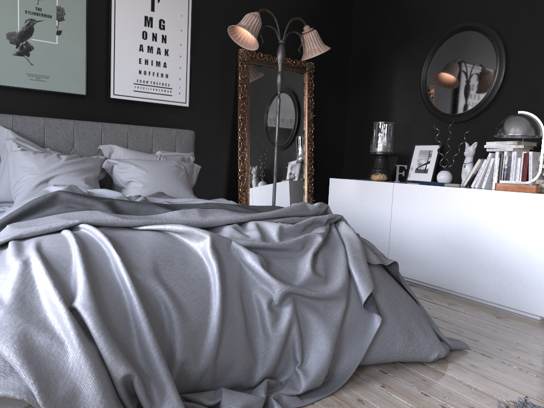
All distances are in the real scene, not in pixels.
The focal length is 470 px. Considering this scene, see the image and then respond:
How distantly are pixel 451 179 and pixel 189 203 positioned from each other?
2455mm

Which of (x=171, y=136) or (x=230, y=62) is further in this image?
(x=230, y=62)

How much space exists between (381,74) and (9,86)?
3.74 m

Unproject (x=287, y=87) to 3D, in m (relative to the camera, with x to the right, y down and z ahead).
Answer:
(0.17, -1.41, 5.27)

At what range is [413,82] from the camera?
4967 mm

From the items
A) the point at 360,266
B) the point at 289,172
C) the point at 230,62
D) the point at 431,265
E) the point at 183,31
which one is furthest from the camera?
the point at 289,172

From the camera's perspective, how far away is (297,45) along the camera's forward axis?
5345 mm

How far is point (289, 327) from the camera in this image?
2.06 m

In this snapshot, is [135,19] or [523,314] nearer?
[523,314]

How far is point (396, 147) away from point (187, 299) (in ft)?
12.7

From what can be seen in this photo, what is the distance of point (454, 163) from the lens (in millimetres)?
4564

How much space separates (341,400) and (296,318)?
394 millimetres

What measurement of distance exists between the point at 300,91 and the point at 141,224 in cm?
365

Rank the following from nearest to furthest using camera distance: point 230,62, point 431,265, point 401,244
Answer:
point 431,265 → point 401,244 → point 230,62

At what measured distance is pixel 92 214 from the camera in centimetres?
220

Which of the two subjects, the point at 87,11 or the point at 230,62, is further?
the point at 230,62

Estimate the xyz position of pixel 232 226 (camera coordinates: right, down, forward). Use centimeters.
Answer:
(-20, 7, 237)

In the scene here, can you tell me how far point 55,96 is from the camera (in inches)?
161

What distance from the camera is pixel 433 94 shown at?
4718 mm

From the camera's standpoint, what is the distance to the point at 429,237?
4022 millimetres

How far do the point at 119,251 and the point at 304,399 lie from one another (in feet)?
3.26

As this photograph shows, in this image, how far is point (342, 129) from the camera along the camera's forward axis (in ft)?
19.2

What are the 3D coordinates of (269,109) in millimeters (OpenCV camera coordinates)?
(-26, -1136, 5157)
